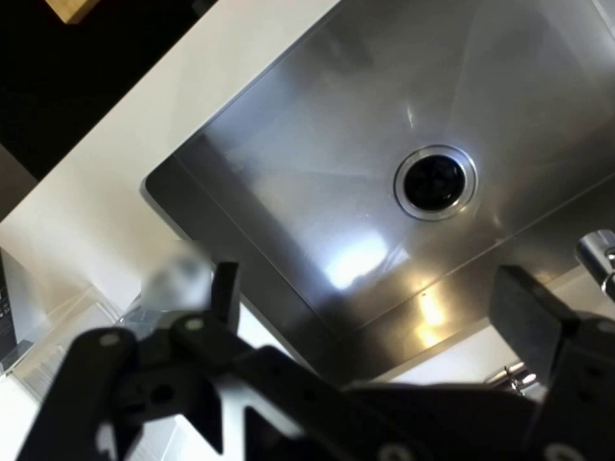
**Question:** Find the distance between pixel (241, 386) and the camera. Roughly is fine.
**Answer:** 3in

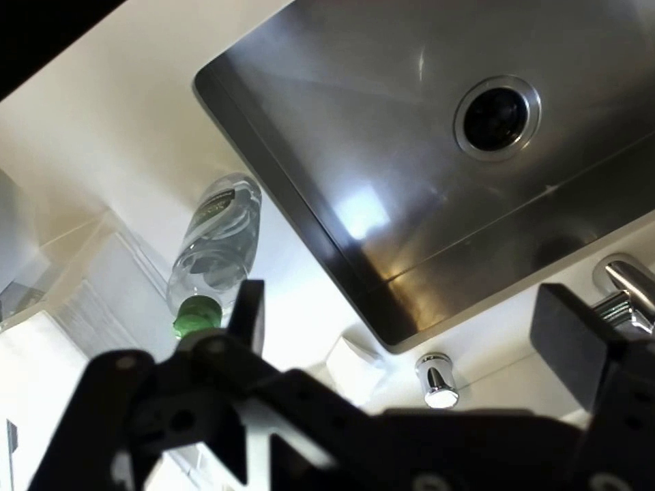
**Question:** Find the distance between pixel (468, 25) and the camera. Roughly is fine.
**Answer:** 25in

